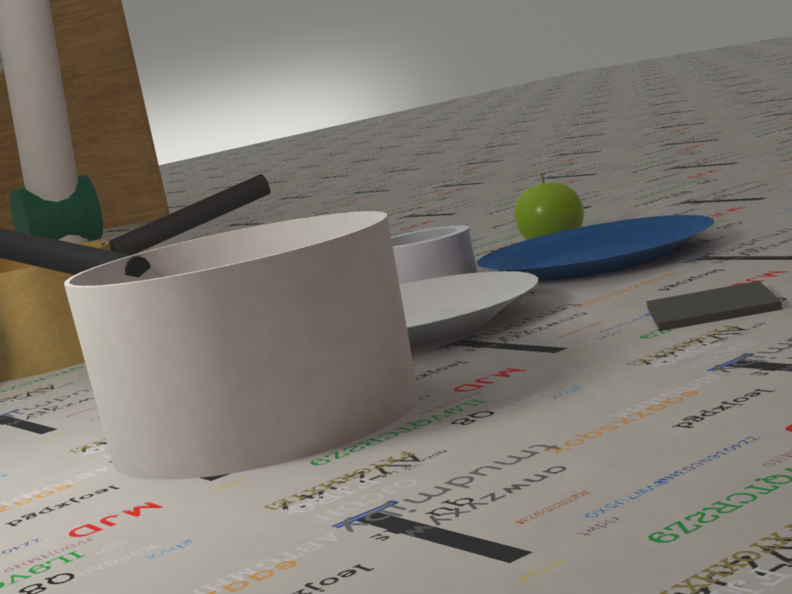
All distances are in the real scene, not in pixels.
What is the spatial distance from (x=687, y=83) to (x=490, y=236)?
2516mm

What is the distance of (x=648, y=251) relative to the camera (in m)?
1.14

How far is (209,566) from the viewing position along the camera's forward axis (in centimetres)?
62.8

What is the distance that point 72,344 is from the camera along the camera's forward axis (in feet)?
4.09

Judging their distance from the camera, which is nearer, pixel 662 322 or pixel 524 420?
pixel 524 420

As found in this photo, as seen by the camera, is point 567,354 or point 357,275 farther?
point 567,354

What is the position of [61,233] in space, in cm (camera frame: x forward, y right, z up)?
(150.4, -36.1, 6.8)

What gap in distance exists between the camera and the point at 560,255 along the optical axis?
1286 millimetres

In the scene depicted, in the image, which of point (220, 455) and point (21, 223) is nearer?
point (220, 455)

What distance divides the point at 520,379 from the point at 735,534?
32.5cm

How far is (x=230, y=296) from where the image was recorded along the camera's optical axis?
759mm

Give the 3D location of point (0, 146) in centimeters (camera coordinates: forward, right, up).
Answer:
(290.3, -82.3, 31.3)

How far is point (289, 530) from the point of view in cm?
65.7

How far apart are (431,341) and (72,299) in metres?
0.30

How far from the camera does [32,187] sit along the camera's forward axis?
1.49 meters

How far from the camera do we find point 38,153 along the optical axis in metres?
1.47

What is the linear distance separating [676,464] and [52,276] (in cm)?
74.0

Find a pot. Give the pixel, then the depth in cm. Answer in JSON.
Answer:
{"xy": [238, 341], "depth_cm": 76.3}
